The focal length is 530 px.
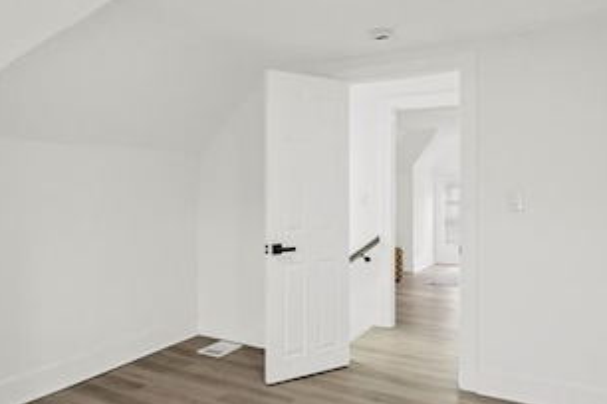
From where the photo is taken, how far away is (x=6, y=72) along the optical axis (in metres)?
2.55

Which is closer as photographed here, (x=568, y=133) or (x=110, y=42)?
(x=110, y=42)

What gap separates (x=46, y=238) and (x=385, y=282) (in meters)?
3.29

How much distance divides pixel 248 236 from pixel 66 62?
2.16m

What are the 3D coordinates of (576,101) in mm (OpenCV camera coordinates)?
(1502, -574, 3515)

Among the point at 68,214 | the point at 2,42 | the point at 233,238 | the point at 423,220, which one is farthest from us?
the point at 423,220

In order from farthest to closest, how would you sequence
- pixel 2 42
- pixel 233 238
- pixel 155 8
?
pixel 233 238
pixel 155 8
pixel 2 42

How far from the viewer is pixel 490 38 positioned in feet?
12.0

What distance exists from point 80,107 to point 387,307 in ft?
11.5

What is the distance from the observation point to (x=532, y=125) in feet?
11.8

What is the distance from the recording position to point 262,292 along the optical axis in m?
4.41

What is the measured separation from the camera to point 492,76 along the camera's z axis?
367 cm

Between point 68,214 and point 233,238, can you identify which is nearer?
point 68,214

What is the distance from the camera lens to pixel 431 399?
3.56 meters

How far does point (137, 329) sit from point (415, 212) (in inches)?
237

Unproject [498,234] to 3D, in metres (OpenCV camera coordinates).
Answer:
(1.15, 0.21, 3.67)

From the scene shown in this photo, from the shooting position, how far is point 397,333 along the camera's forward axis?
5128 mm

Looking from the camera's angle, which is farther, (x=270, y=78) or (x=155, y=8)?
(x=270, y=78)

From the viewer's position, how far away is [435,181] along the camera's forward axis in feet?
33.8

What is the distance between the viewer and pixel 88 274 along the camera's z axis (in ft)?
11.5

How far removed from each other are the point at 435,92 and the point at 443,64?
1.51m

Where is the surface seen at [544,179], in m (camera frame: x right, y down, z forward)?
(1.37, -0.13, 3.58)

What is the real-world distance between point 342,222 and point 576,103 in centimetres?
157
